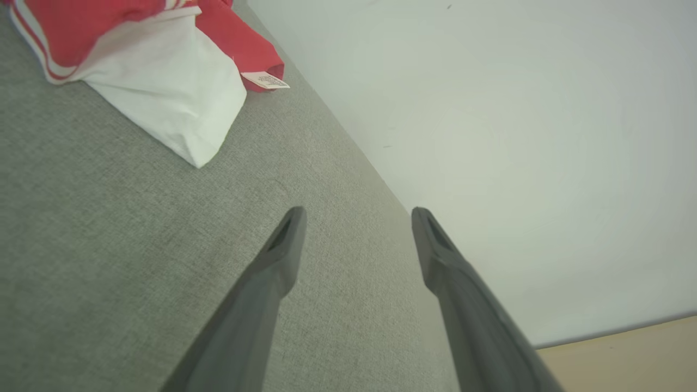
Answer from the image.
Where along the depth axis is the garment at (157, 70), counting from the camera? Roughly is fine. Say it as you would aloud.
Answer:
Fifteen centimetres
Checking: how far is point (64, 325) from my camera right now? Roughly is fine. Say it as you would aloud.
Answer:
Ten centimetres
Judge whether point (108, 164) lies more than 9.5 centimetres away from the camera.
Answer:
Yes
